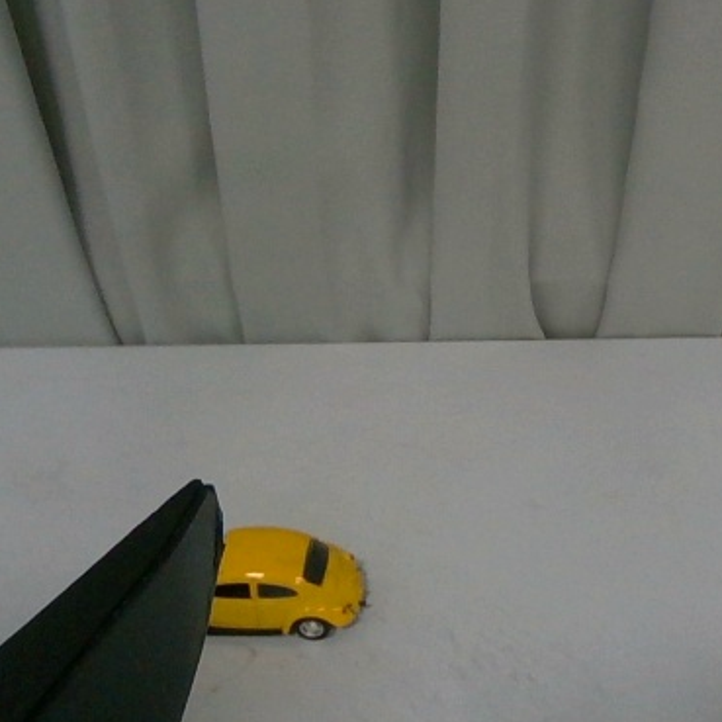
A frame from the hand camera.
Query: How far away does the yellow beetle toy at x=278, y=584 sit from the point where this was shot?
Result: 35.1 cm
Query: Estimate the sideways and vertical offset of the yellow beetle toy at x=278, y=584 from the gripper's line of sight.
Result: 8.0 cm to the left, 21.3 cm down
